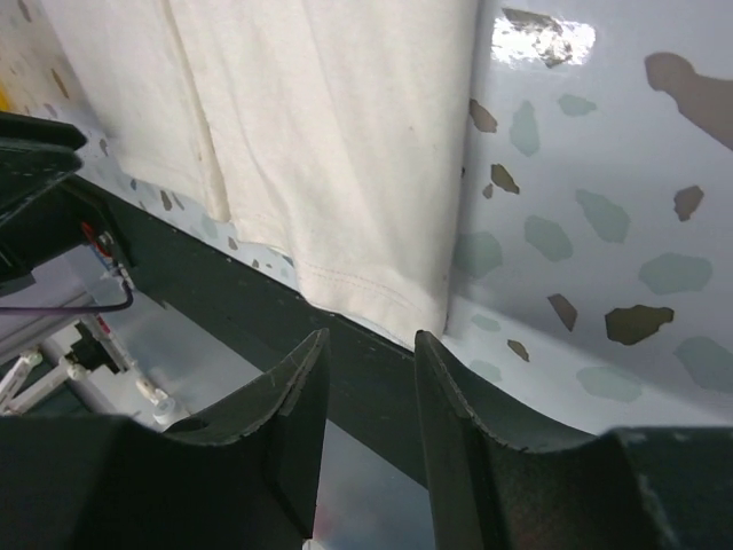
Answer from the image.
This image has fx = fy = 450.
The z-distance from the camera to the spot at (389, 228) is 0.156 m.
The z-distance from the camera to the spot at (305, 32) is 0.141 m.
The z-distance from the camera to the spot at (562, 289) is 0.133 m.
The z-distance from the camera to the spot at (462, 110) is 0.119 m.
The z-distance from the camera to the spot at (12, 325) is 0.688 m.
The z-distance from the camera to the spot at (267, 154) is 0.172 m.
